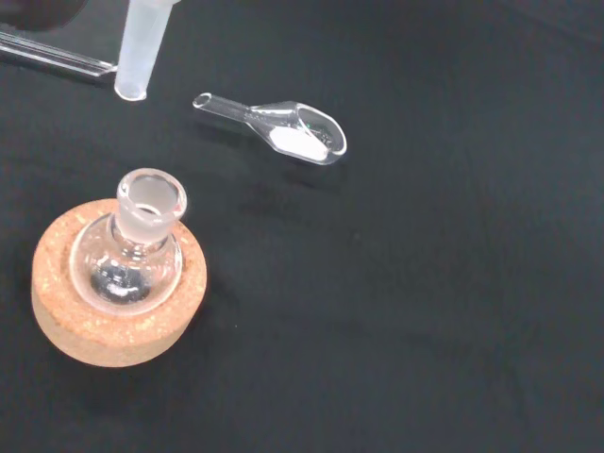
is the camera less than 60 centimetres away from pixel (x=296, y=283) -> yes
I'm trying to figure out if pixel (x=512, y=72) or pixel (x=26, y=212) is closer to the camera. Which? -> pixel (x=26, y=212)
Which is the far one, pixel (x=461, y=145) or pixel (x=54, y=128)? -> pixel (x=461, y=145)
